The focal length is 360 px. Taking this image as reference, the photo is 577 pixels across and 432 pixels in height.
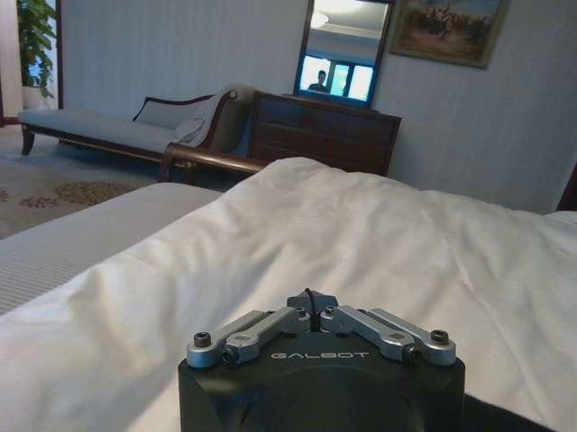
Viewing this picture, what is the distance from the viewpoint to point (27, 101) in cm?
436.8

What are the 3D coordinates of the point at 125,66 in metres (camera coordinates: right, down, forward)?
(-1.570, -1.480, 3.375)

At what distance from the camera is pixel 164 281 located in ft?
1.193

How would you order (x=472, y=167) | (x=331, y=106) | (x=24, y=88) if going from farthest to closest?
1. (x=24, y=88)
2. (x=472, y=167)
3. (x=331, y=106)

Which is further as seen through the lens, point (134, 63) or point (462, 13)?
point (134, 63)

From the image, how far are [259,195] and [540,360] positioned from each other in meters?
0.559

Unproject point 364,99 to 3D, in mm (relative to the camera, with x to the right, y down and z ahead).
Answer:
(652, -1063, 3108)

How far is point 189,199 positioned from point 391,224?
2.526 feet

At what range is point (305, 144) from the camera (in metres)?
2.831

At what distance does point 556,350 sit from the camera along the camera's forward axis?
0.411m

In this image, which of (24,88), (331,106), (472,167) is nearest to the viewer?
(331,106)

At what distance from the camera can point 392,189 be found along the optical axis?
1125mm

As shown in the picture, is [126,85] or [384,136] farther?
[126,85]

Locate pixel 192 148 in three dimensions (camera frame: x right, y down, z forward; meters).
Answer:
(-0.412, -0.304, 1.502)

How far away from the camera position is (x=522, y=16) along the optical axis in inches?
109.34

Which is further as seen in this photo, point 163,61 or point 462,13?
point 163,61

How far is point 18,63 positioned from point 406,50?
4183 millimetres

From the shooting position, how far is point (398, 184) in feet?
4.158

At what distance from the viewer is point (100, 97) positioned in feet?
11.478

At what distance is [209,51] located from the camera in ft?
10.578

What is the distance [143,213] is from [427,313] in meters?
0.877

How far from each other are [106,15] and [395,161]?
117.63 inches

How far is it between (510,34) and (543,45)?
265mm
